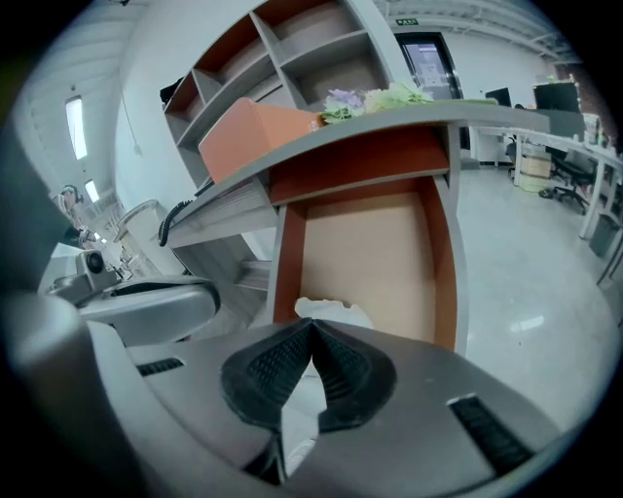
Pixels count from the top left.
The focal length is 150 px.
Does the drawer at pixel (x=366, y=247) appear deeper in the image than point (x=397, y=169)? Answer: Yes
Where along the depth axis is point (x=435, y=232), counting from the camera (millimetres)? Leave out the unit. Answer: 132
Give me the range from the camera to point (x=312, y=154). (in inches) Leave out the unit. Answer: 5.9
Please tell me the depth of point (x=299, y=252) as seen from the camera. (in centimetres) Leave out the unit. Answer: 21.4
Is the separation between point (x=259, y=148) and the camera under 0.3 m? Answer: Yes
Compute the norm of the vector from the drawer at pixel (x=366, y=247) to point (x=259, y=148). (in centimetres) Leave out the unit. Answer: 18.2
